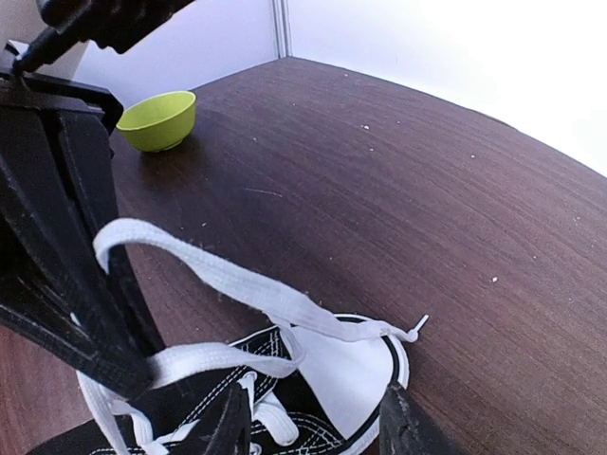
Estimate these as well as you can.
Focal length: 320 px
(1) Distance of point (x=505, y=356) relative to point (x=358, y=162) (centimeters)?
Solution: 23.8 cm.
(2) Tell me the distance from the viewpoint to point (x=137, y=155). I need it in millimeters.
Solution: 390 mm.
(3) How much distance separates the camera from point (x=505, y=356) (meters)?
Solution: 0.175 m.
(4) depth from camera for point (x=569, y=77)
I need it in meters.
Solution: 0.301 m.
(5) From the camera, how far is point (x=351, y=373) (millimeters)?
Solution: 141 mm.
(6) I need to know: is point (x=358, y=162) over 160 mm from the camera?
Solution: Yep.
